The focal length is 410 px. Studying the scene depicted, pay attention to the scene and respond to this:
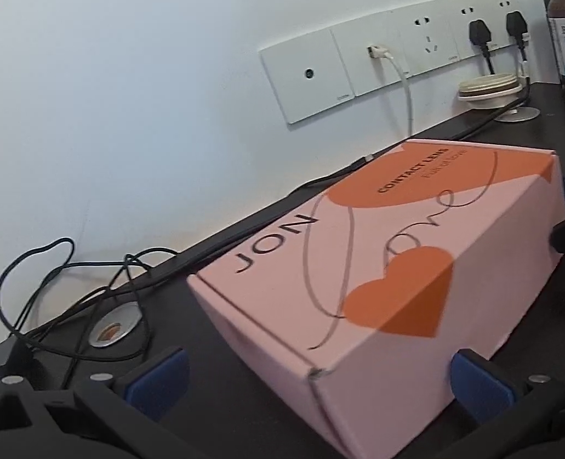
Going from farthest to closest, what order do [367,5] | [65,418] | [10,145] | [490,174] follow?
[367,5], [10,145], [490,174], [65,418]

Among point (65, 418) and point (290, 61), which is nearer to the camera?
point (65, 418)

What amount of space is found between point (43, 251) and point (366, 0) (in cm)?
46.4

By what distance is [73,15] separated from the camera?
34.3cm

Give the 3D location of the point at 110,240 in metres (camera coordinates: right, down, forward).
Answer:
(-0.186, 0.010, 0.416)

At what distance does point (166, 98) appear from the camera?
39.9 centimetres

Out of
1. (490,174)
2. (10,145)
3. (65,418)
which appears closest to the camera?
(65,418)

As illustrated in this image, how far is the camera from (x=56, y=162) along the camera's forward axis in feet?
1.24

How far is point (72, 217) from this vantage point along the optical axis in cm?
39.7

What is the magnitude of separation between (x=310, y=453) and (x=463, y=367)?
0.08 m

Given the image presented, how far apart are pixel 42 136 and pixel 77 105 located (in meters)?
0.05

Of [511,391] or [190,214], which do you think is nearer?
[511,391]

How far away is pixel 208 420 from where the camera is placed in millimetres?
196

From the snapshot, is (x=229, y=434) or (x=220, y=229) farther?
(x=220, y=229)

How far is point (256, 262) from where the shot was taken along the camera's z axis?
18.6 centimetres

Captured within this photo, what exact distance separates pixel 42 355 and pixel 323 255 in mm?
328

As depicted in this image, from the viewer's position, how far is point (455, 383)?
13.2 centimetres

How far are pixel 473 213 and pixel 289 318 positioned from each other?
8.8 centimetres

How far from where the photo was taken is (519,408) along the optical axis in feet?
0.23

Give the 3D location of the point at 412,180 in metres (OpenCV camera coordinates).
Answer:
(0.067, -0.026, 0.204)

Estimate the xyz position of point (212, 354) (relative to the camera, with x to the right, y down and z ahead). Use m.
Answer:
(-0.045, 0.078, 0.248)

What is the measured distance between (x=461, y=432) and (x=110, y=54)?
1.404 feet

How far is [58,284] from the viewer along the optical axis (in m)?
0.41
